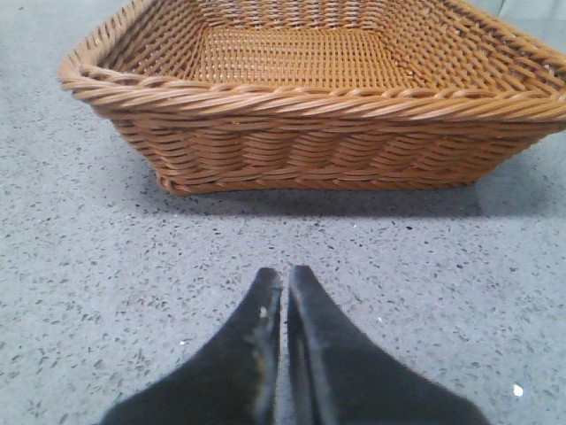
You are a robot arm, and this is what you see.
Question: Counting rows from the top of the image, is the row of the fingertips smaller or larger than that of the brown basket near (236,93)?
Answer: larger

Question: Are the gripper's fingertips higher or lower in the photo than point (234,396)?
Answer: higher

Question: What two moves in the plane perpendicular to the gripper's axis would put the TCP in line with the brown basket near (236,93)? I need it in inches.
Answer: 0.7 inches to the left, then 1.9 inches up

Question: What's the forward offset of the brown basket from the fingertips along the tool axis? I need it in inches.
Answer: 3.0 inches

